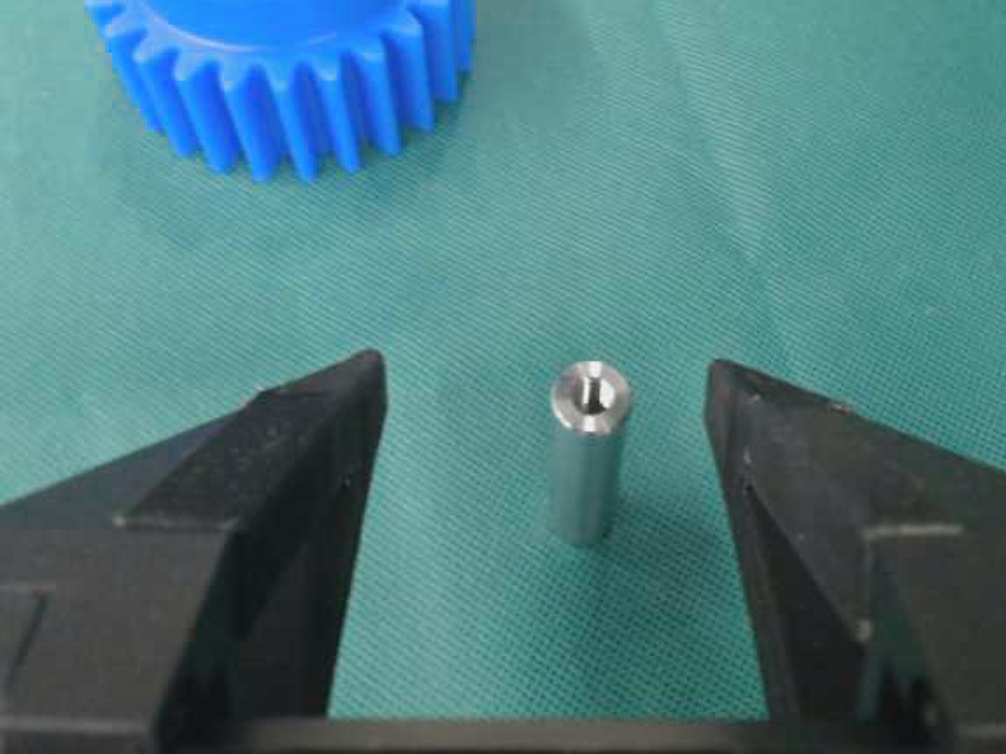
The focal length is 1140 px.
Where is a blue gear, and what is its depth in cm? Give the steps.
Pixel: (274, 35)
Endpoints: (107, 45), (470, 45)
Apparent size = 470 - 107 = 363 px
Physical size ≈ 7.3 cm
Distance = focal length × physical size / apparent size = 1140 × 7.3 / 363 = 22.9 cm
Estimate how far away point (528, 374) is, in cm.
21.9
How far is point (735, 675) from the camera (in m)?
0.191
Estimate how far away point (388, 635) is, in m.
0.194
